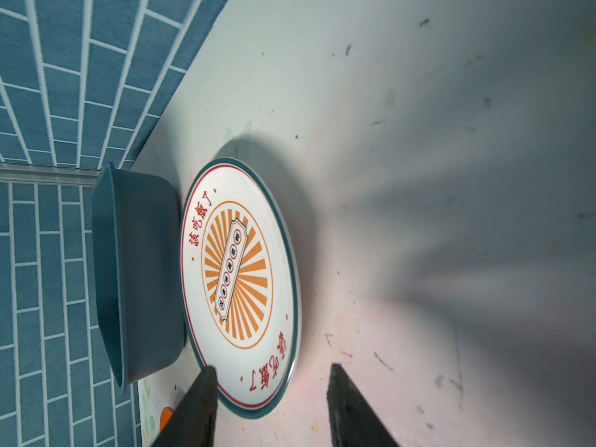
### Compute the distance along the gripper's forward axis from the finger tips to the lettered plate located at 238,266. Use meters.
Still 0.109 meters.

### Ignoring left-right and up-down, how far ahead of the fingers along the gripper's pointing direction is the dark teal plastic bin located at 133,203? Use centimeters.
About 19.0 centimeters along the axis.

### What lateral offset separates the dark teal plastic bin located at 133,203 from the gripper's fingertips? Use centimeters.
About 13.8 centimeters left.

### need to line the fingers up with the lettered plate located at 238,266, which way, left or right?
Left!

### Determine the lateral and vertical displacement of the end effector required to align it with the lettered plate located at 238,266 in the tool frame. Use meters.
Move the gripper 0.021 meters left and 0.026 meters down.

